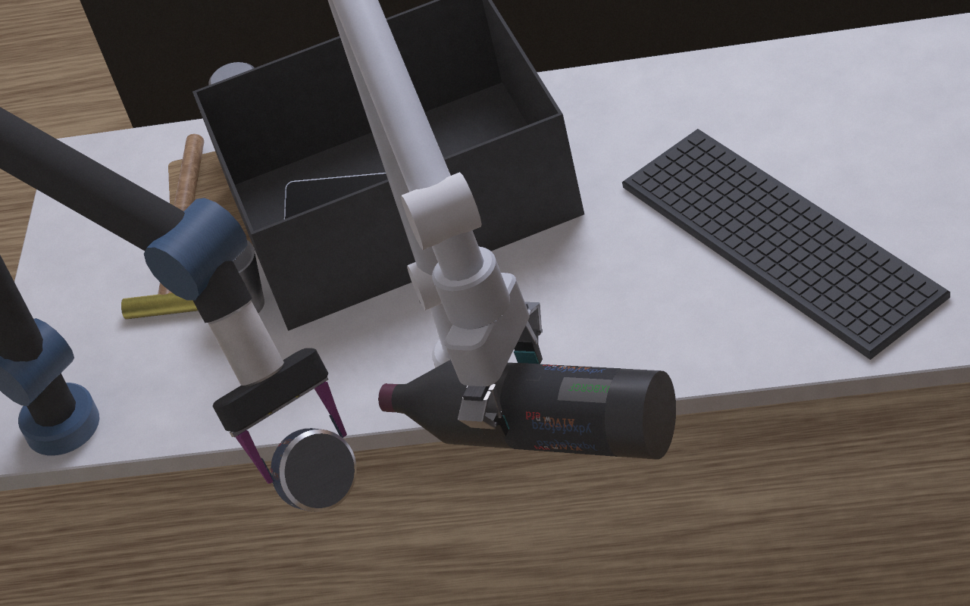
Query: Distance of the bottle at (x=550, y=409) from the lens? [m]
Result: The camera is 2.04 m from the bottle at (x=550, y=409).
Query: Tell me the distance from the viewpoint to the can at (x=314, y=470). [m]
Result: Estimated at 2.12 m.
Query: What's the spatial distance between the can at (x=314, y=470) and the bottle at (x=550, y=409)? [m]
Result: Close to 0.26 m.
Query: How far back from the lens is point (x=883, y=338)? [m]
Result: Point (x=883, y=338) sits about 2.35 m away.
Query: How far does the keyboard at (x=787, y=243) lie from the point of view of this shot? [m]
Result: 2.48 m or so.
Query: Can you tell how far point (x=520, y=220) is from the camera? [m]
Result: I'd say 2.57 m.
